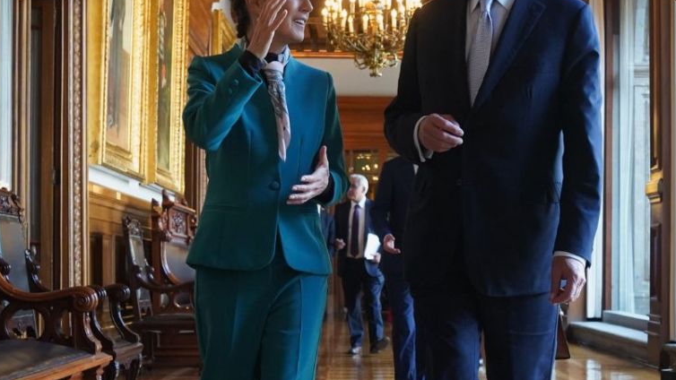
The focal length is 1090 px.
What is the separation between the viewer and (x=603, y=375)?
721 cm

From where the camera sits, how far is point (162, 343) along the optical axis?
7887mm

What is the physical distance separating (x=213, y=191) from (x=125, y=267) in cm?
557

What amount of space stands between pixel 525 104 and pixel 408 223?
1.18 ft

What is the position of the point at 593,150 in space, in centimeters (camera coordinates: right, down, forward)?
(51, -8, 215)

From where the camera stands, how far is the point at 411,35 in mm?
2457

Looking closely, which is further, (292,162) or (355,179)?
(355,179)

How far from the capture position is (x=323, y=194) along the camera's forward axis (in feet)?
7.95

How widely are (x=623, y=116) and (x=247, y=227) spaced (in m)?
8.43

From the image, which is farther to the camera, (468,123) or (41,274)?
(41,274)

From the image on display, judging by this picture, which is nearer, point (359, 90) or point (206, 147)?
point (206, 147)

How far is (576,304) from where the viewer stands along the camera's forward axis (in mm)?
11045

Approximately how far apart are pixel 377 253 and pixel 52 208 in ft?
8.61

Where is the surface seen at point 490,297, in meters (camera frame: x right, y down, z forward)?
(0.30, 0.21, 2.16)

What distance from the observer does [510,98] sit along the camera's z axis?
7.20ft

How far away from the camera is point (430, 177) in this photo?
7.48 feet

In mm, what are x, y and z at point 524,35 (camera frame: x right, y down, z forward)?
(382, -316, 2208)

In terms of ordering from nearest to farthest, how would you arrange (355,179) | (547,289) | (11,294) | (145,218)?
(547,289) → (11,294) → (145,218) → (355,179)

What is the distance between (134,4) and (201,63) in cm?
612

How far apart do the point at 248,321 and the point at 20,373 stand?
1282 millimetres

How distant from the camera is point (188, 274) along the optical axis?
27.7 feet

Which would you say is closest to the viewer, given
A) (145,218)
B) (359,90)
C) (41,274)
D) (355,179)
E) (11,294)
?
(11,294)

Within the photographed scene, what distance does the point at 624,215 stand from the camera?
1040cm
